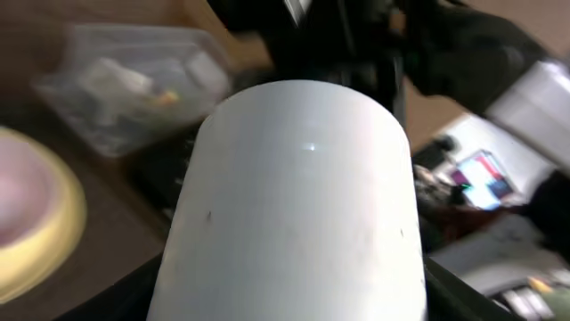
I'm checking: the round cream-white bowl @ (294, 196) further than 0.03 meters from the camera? Yes.
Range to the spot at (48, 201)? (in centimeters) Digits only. 29.3
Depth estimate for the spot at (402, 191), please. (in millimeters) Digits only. 81
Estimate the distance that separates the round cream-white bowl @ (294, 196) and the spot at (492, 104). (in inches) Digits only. 8.3
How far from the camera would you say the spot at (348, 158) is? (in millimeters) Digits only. 74
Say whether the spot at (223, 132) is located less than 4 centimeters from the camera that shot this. No.
